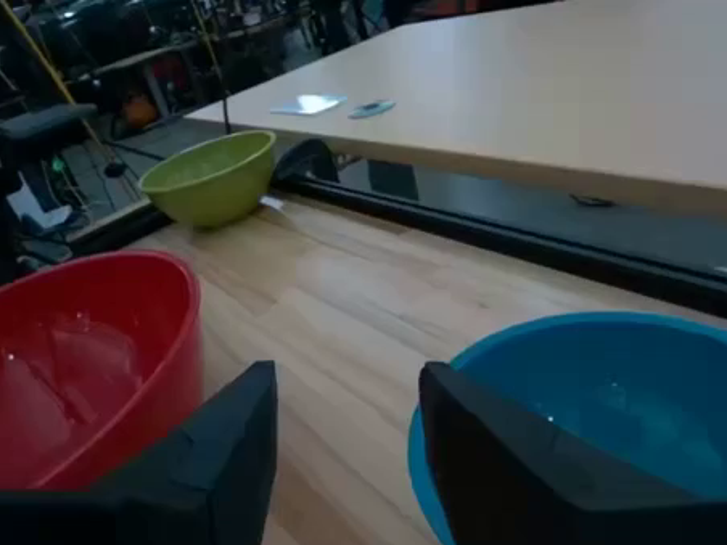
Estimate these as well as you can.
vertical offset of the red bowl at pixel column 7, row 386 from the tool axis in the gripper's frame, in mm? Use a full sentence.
The TCP, moving up or down in the gripper frame to center on the red bowl at pixel column 7, row 386, needs to go 124 mm down.
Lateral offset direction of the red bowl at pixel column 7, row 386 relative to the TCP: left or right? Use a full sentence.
The red bowl at pixel column 7, row 386 lies to the gripper's left.
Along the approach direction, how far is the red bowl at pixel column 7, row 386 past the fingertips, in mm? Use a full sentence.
In the pointing direction, the distance still to close between the jaws and the red bowl at pixel column 7, row 386 is 203 mm.
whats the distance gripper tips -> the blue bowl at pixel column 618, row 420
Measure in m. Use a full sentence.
The gap from the gripper tips to the blue bowl at pixel column 618, row 420 is around 0.185 m.
